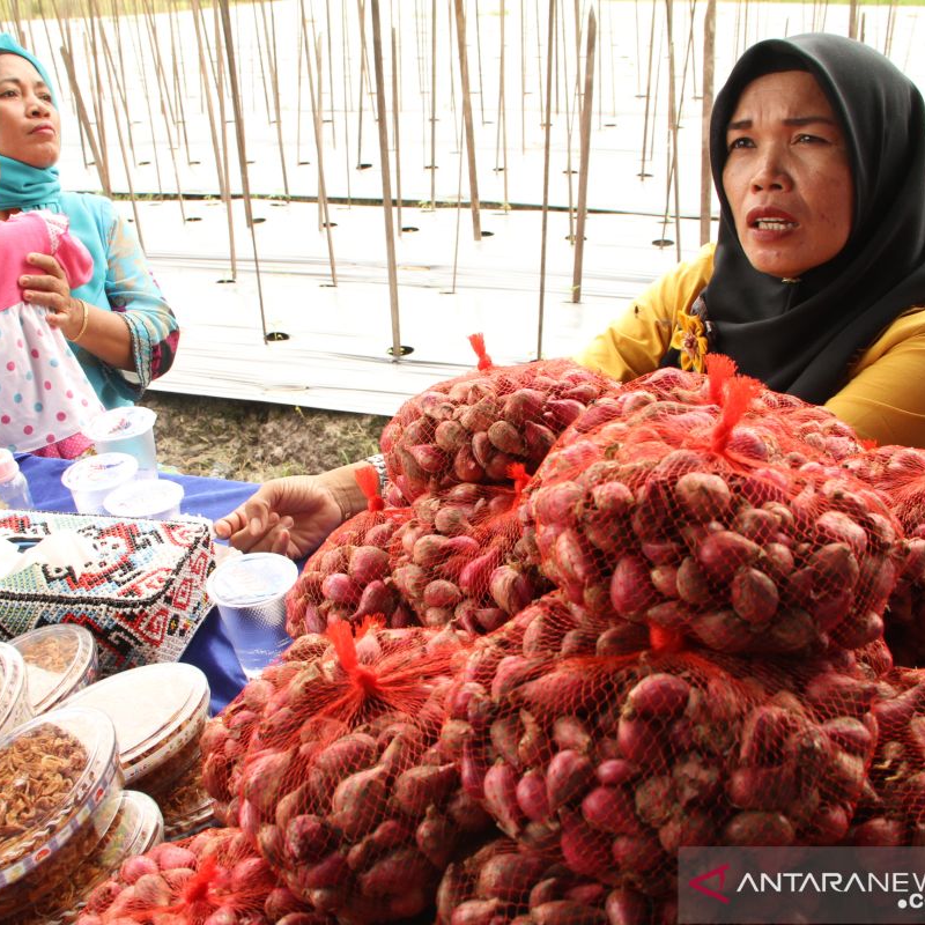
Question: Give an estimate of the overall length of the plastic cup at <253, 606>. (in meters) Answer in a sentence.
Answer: Lengthwise, the plastic cup at <253, 606> comes in at around 0.085 m.

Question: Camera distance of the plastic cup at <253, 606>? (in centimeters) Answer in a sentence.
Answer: The plastic cup at <253, 606> appears at a camera distance of 70.3 cm.

